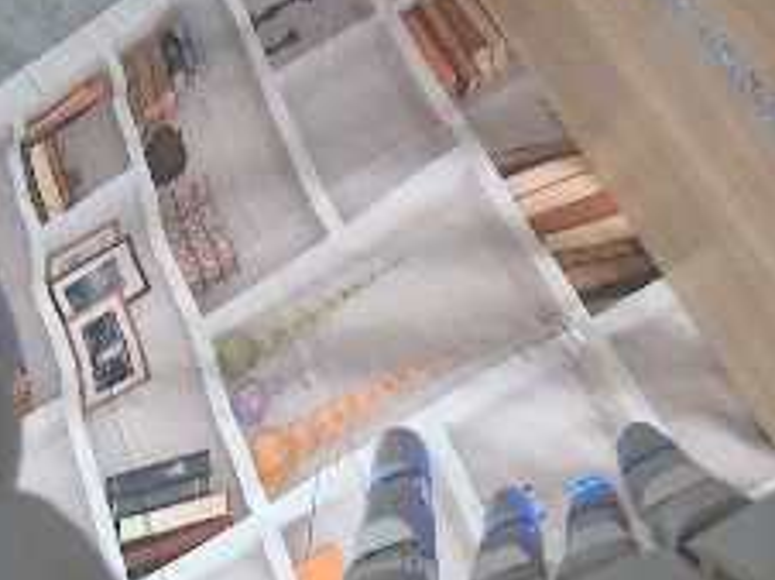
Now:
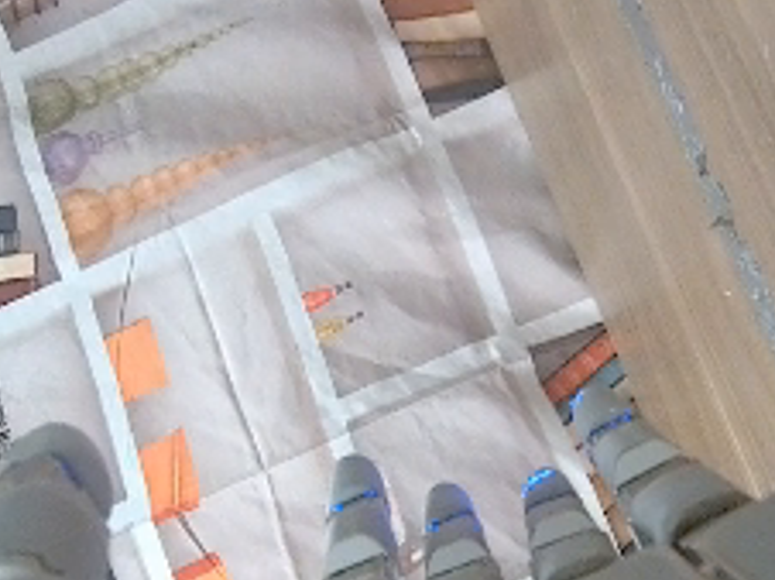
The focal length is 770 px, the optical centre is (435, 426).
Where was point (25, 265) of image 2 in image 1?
[219, 505]
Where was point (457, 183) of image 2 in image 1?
[627, 374]
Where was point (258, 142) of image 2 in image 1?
[427, 363]
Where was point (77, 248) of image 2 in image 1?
[265, 483]
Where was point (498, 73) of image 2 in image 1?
[654, 266]
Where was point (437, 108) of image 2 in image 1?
[595, 306]
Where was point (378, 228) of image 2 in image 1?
[551, 428]
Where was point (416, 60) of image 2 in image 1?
[568, 267]
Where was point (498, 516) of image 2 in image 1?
out of view
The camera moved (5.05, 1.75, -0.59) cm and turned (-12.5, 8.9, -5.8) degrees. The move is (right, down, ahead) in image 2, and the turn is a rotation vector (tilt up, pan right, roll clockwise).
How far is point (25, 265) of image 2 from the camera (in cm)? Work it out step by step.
Same point in image 1: (219, 505)
Lens distortion: small, but non-square pixels can throw off triangulation
Estimated depth: about 62.9 cm
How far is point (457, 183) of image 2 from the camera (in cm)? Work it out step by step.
Same point in image 1: (627, 374)
Lens distortion: small, but non-square pixels can throw off triangulation
Estimated depth: about 61.3 cm
